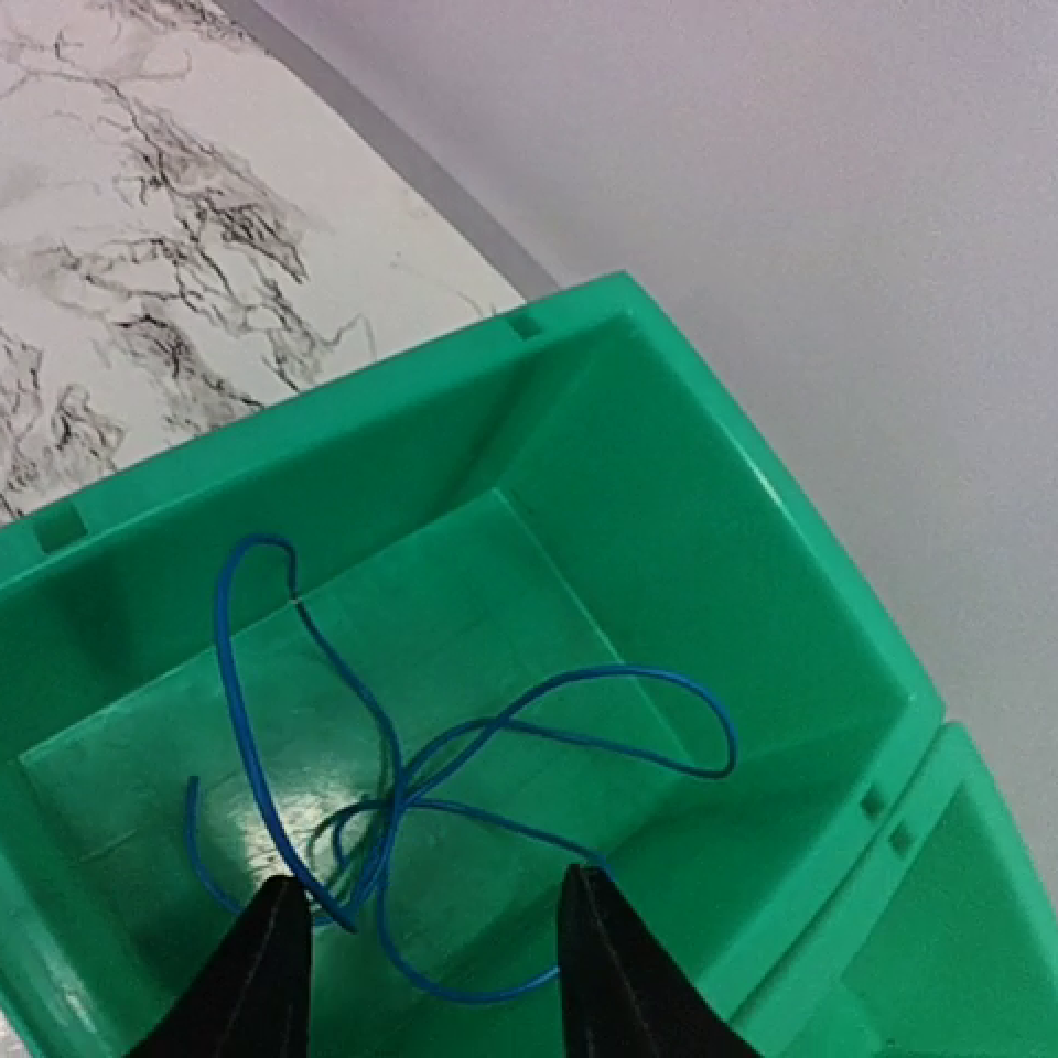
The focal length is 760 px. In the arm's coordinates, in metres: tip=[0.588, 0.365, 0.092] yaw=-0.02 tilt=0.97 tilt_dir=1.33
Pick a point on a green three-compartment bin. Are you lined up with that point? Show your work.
Green three-compartment bin: pixel (532, 497)
Going straight down, the gripper lands at: (339, 900)
Error right in the image ≈ 0.045 m
Error up in the image ≈ 0.100 m
Image right, in the arm's axes = (cos(yaw), sin(yaw)) = (cos(-0.02), sin(-0.02)) = (1.000, -0.020)
Image up, in the arm's axes = (-sin(yaw), cos(yaw)) = (0.020, 1.000)
Move = error right × image right + error up × image up = 0.045 × (1.000, -0.020) + 0.100 × (0.020, 1.000) = (0.047, 0.099) m
Target = tip + move = (0.588, 0.365) + (0.047, 0.099) = (0.635, 0.464) m
Distance to move = √(0.047² + 0.099²) = 0.110 m
Lined up (within 0.02 m)? 0.110 ≥ 0.02, so no
